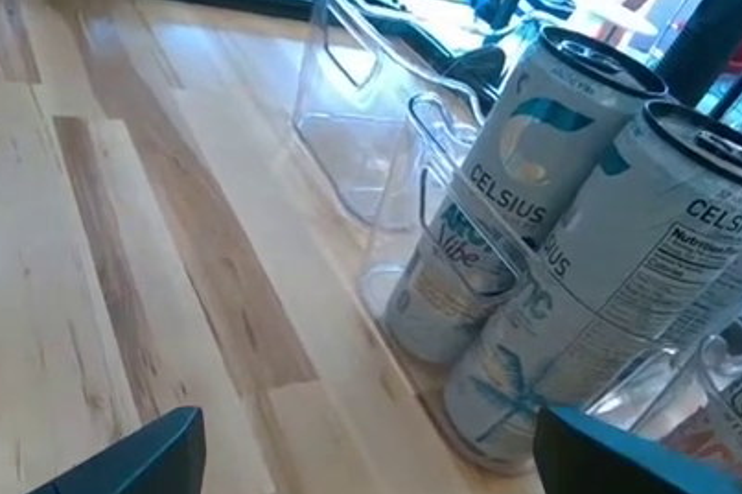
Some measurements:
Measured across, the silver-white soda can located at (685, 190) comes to 5 centimetres.
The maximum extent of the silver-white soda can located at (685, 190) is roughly 8 centimetres.
